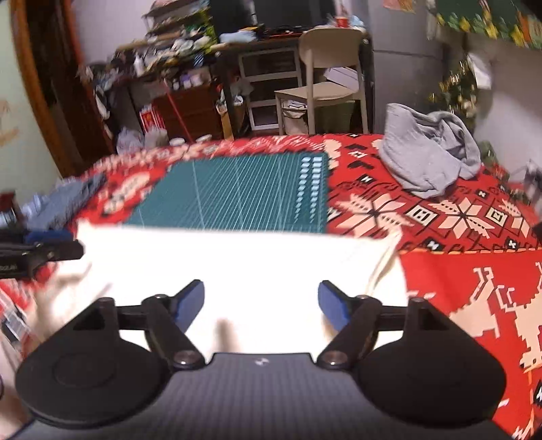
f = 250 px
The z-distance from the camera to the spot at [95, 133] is 74 in.
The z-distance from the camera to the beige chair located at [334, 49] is 33 in.
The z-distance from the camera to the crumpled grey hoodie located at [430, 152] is 12 in.
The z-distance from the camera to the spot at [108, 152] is 75 in.
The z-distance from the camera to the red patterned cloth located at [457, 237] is 9 in.
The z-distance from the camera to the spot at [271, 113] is 73 in.
